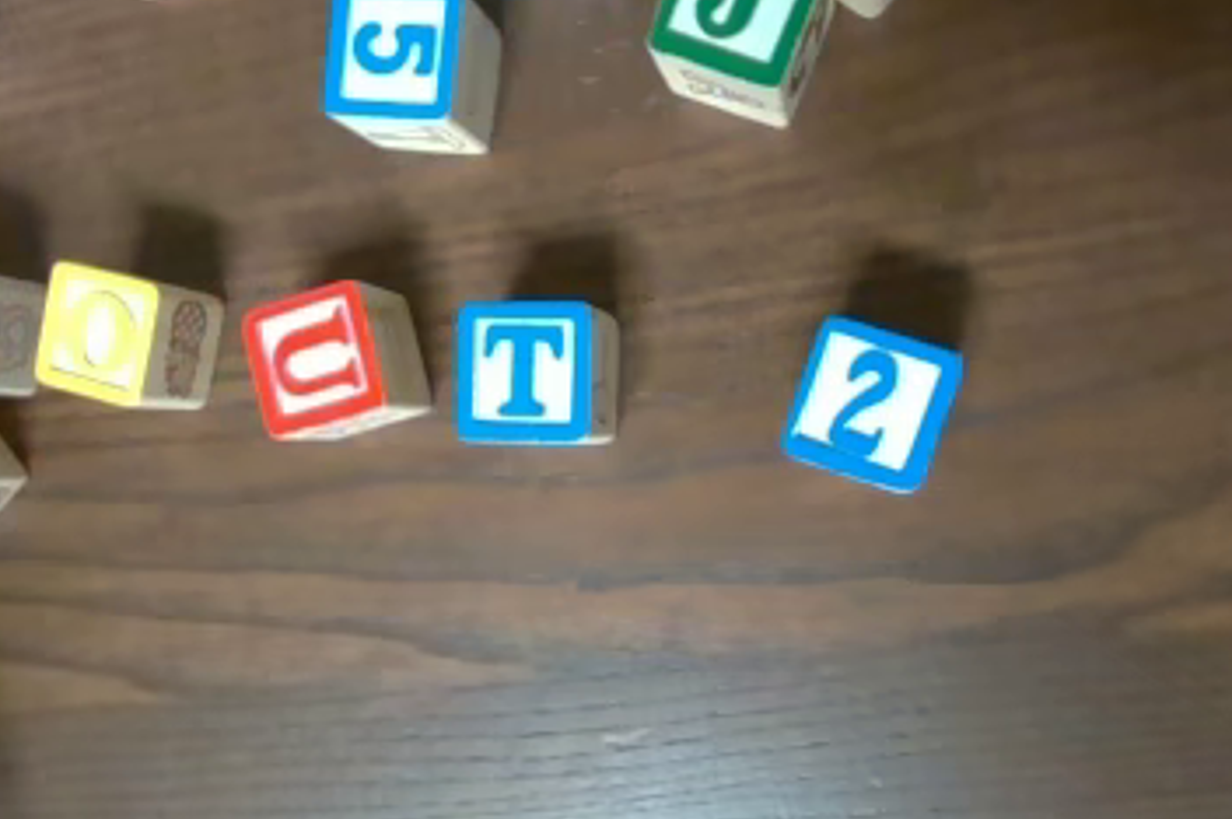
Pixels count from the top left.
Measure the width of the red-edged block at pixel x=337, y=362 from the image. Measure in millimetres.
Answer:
about 40 mm
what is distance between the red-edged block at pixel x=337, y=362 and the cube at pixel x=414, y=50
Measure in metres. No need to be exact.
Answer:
about 0.07 m
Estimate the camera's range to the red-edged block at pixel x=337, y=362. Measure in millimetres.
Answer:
about 257 mm
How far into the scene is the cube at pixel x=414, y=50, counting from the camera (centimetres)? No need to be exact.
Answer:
about 25 cm
